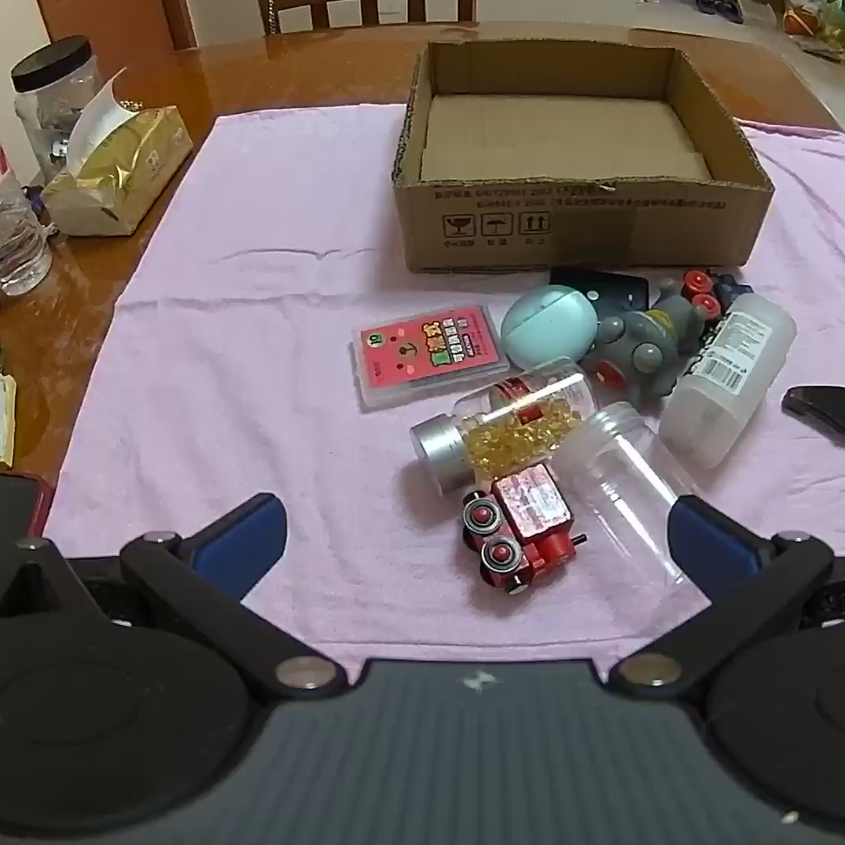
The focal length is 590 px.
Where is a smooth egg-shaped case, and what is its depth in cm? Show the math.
Position in the image: (549, 325)
Opposite edges: (500, 334), (597, 317)
Size in the image = sqrt((597 - 500)**2 + (334 - 317)**2) = 98 px
True size ~ 5.8 cm
Depth = focal length * true size / size in the image = 590 * 5.8 / 98 = 34.9 cm
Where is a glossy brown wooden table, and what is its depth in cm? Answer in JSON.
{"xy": [297, 69], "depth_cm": 61.1}
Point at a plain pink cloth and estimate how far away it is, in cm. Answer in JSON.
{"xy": [234, 336], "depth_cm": 36.5}
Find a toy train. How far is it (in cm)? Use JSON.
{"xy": [525, 533], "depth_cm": 26.1}
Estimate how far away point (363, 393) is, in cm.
32.9
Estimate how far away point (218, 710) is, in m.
0.050
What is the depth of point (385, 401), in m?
0.337
